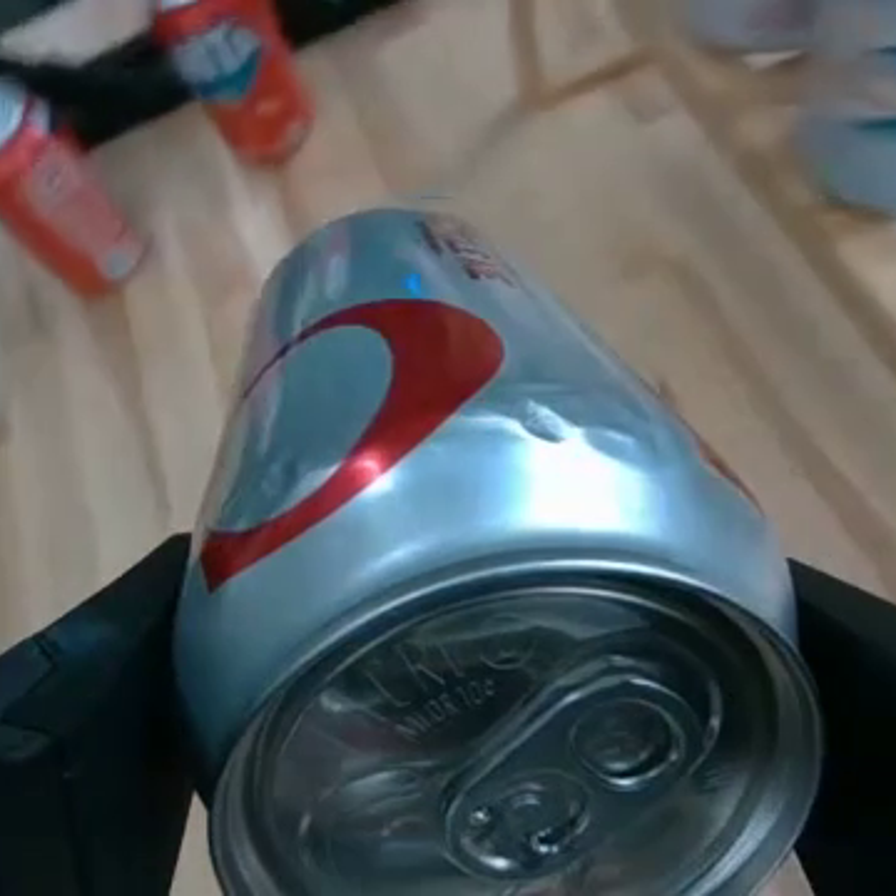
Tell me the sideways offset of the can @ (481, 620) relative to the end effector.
0.5 centimetres to the left
